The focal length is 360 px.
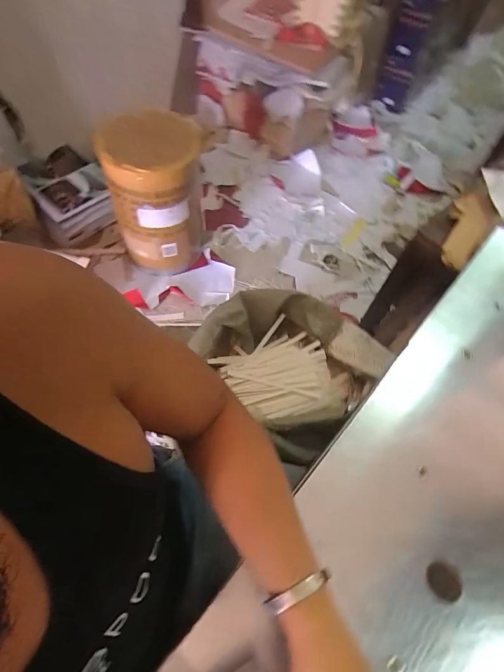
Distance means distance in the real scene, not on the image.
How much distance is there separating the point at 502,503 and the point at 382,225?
4.296 feet

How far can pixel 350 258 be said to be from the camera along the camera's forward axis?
168.0 centimetres

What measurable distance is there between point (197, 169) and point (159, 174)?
0.65m

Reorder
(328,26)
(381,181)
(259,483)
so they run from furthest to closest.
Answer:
(381,181) → (328,26) → (259,483)

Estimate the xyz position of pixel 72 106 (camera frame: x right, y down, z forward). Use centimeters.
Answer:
(-67.6, -86.2, 136.3)

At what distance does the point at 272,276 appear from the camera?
162.6 cm

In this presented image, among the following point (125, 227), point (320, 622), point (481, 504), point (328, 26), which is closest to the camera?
point (320, 622)

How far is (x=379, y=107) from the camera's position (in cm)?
207.9

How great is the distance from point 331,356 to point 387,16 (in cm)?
178.7

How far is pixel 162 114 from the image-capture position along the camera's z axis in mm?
1266

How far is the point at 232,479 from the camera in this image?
364mm

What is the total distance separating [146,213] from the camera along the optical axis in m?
1.26

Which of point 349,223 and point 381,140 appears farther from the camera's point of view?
point 381,140

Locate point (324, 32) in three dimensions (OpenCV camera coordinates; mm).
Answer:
(326, -1364, 1629)

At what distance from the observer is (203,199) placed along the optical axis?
177.4 centimetres

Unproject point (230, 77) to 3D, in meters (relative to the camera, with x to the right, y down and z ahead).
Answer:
(-0.104, -1.268, 1.782)

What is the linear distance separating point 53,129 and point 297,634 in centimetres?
171.1

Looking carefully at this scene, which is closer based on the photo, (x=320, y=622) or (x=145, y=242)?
(x=320, y=622)

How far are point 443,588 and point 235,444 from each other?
0.969 feet

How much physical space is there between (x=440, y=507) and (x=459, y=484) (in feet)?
0.29

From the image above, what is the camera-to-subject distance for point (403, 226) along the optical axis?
1737mm

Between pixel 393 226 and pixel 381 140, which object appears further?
pixel 381 140

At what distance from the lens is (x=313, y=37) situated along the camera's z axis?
5.517 ft
